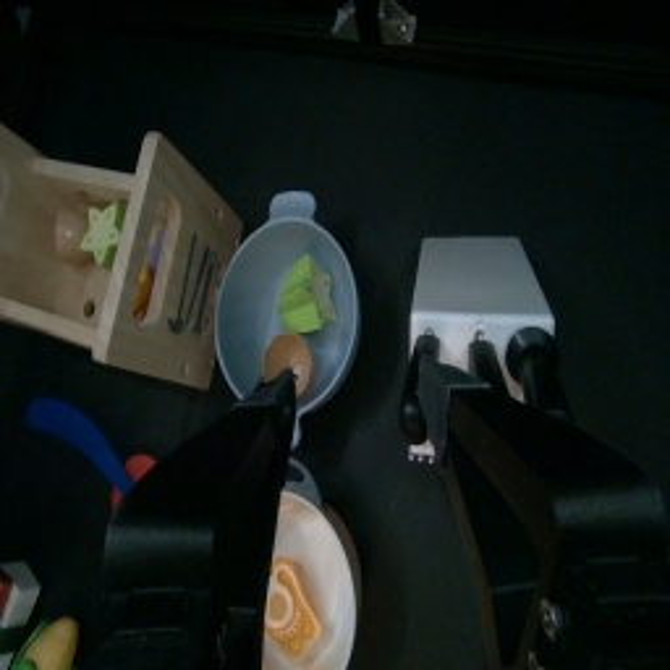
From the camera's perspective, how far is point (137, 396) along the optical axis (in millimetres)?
379

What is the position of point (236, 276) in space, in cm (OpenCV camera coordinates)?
(-7.5, -3.2, 30.7)

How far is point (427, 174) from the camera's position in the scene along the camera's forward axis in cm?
33.3

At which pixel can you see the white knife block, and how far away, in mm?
(485, 310), 202 mm

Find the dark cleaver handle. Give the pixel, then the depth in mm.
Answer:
(414, 417), 163 mm

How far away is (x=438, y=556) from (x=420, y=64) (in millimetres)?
298

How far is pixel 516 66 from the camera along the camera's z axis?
1.060 ft

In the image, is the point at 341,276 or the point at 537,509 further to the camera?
the point at 341,276

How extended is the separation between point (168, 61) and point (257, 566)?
0.437m

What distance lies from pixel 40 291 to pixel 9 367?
0.096 m

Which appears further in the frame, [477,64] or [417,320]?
[477,64]

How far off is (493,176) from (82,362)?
0.398 metres

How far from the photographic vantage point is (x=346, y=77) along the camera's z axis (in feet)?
1.198

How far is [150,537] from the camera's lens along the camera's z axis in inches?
2.84

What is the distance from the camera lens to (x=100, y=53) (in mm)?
453

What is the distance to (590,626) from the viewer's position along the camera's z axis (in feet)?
0.214

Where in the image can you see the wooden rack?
(116, 257)

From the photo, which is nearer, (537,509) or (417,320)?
(537,509)

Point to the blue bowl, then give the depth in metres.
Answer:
[249,297], 0.321 metres

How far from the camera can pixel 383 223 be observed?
0.336 meters

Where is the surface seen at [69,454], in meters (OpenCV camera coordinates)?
(-0.259, 0.088, 0.393)
